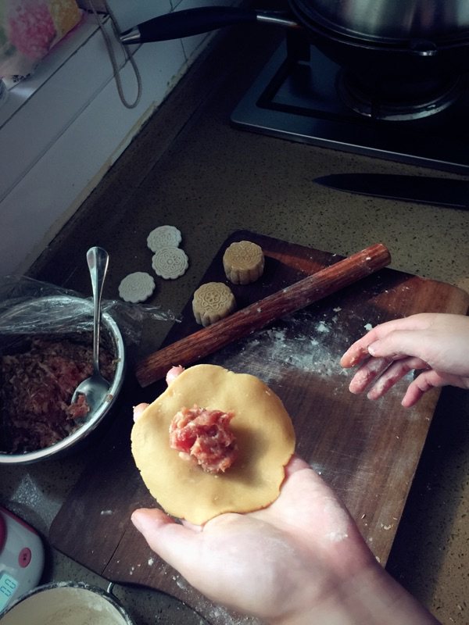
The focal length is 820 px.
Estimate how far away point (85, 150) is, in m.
0.900
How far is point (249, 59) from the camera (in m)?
1.054
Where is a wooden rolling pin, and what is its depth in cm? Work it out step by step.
Location: (262, 313)
Opposite edges: (137, 376), (388, 252)
Span in pixels = √((388 − 137)² + (376 − 252)²) = 280 px
Physical span ≈ 26.8 cm
Distance from the camera = focal length × physical span / span in pixels = 820 × 26.8 / 280 = 78.5 cm
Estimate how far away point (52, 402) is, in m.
0.753
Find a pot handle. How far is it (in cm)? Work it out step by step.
Location: (201, 23)
Opposite edges: (121, 34), (287, 12)
Span in pixels = √((287 − 121)² + (34 − 12)²) = 167 px
Physical span ≈ 17.8 cm
Distance from the camera = focal length × physical span / span in pixels = 820 × 17.8 / 167 = 87.4 cm
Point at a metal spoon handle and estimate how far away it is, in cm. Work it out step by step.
Location: (97, 286)
Opposite edges: (97, 247), (97, 370)
Span in pixels = 370 − 247 = 123 px
Physical span ≈ 11.5 cm
Distance from the camera = focal length × physical span / span in pixels = 820 × 11.5 / 123 = 76.7 cm
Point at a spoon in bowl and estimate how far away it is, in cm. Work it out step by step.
Location: (95, 380)
Opposite edges: (92, 411), (98, 248)
Span in pixels = √((98 − 92)² + (411 − 248)²) = 163 px
Physical span ≈ 14.9 cm
Distance from the camera = focal length × physical span / span in pixels = 820 × 14.9 / 163 = 75.0 cm
